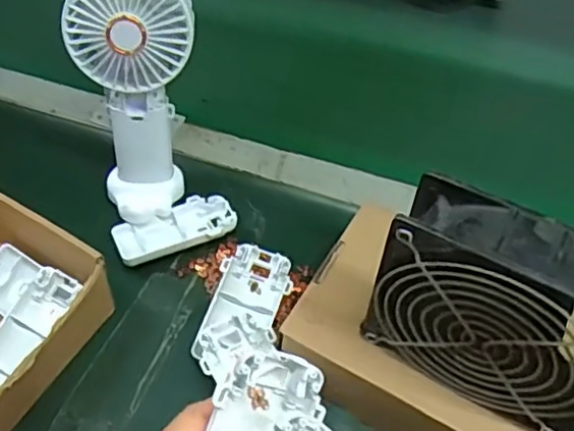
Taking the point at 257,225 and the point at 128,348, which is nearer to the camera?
the point at 128,348

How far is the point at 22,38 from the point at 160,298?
1.214 feet

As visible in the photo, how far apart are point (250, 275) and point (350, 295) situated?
87 millimetres

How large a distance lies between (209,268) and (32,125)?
0.250 metres

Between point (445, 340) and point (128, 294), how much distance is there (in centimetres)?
22.9

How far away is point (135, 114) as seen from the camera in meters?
0.473

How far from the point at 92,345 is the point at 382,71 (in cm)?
58.1

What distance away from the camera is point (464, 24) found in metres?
0.826

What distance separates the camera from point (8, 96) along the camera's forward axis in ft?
1.968

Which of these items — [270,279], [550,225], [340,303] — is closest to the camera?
[550,225]

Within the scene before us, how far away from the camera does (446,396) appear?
40.0 cm

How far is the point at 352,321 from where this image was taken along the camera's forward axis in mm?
419

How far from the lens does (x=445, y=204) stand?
347 millimetres

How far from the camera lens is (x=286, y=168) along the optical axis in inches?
22.11

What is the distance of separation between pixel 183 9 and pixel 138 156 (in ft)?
0.405

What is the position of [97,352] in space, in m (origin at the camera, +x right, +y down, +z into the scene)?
(-0.135, 0.097, 0.443)

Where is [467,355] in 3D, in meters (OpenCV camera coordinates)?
(0.096, 0.076, 0.366)

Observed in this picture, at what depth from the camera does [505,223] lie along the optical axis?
327 mm

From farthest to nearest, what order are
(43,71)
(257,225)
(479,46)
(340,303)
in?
(479,46)
(43,71)
(257,225)
(340,303)

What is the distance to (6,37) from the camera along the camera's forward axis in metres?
0.657

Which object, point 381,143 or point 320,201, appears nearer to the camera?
point 320,201

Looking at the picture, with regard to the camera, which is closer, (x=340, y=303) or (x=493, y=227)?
(x=493, y=227)

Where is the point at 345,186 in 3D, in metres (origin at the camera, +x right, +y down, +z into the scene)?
(0.047, -0.024, 0.560)
